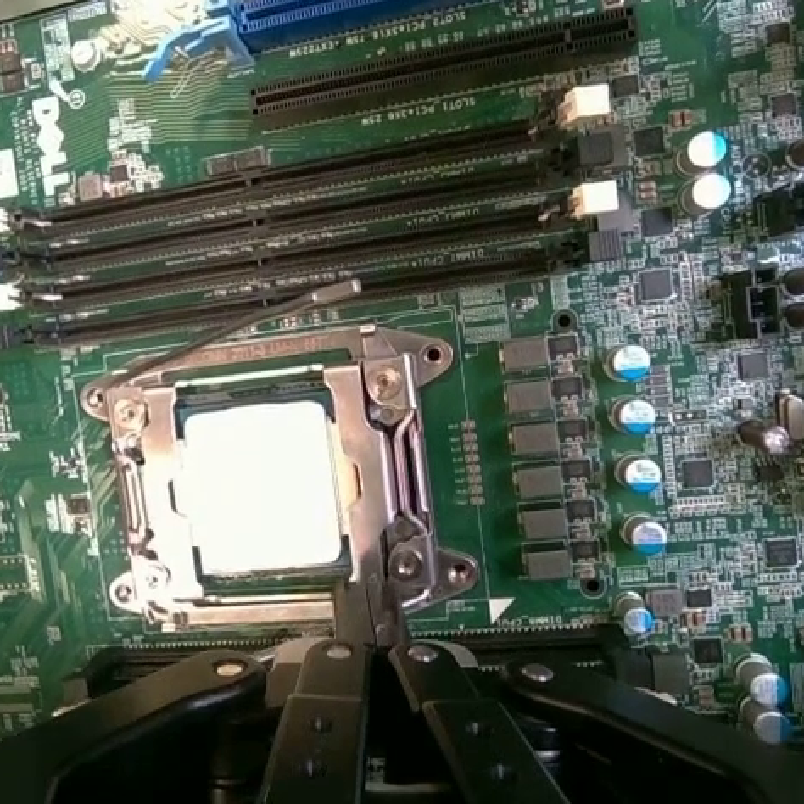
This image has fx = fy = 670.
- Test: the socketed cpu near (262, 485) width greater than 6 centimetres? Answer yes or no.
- no
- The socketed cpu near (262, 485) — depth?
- roughly 17.1 centimetres
